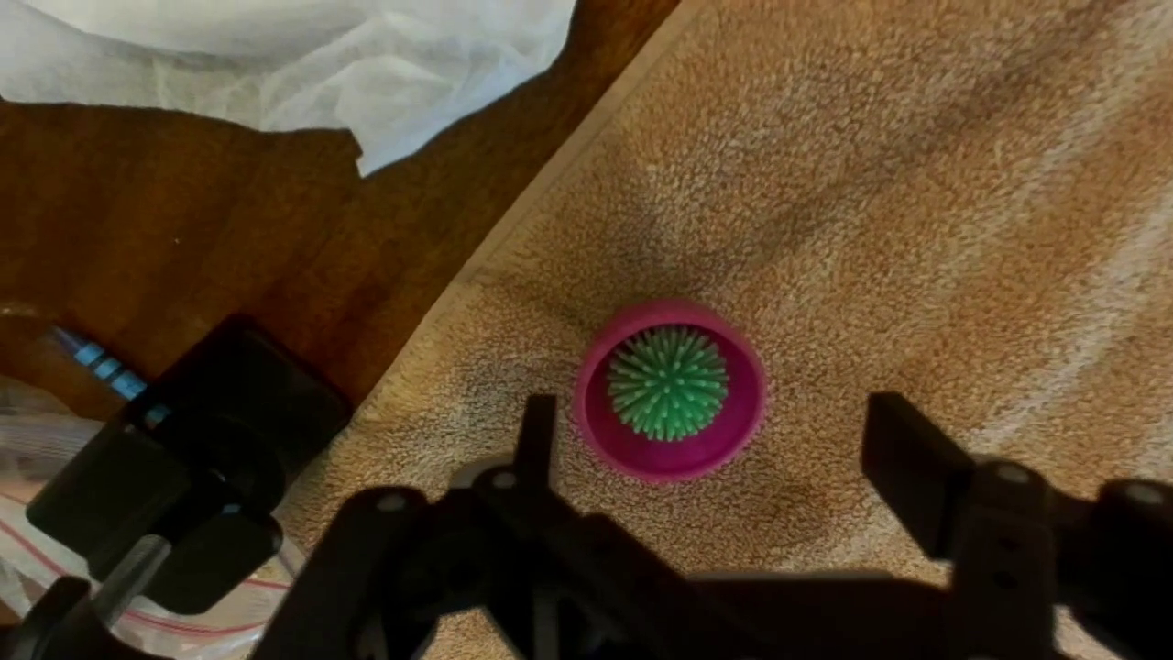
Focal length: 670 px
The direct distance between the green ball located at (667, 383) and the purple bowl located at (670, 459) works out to 1 inch.
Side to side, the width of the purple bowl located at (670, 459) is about 2 inches.
